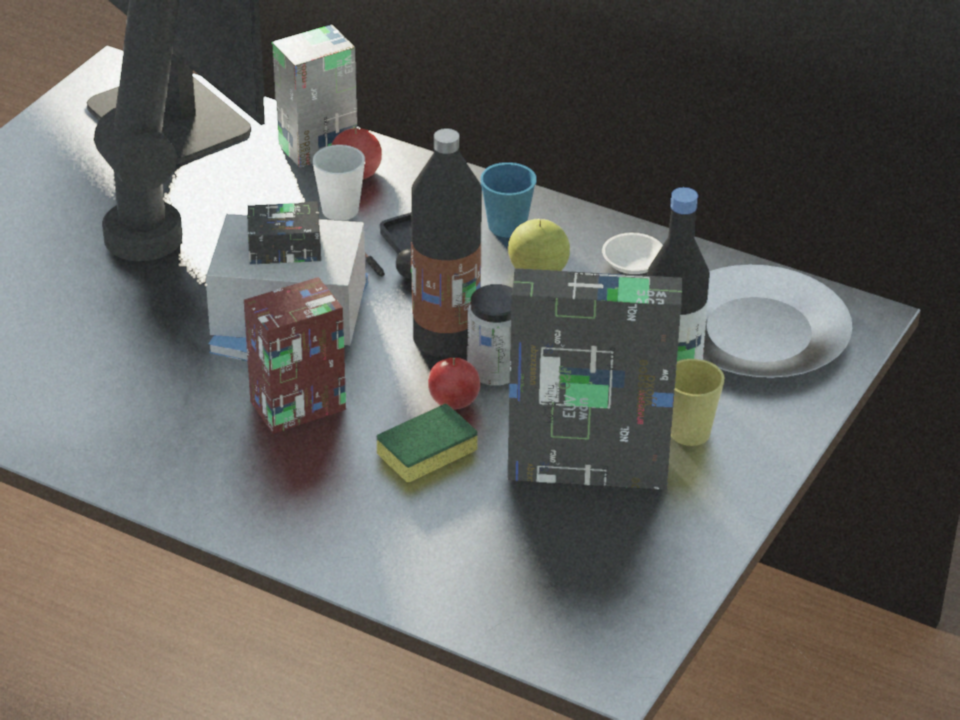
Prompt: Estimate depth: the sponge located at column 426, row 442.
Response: about 2.90 m

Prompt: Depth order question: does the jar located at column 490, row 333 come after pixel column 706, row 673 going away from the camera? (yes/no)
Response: no

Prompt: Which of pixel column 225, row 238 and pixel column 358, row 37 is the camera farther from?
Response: pixel column 358, row 37

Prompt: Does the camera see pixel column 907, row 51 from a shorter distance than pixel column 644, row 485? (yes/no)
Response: no

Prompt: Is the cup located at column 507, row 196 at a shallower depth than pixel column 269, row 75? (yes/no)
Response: yes

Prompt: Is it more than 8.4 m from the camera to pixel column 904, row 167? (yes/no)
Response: no

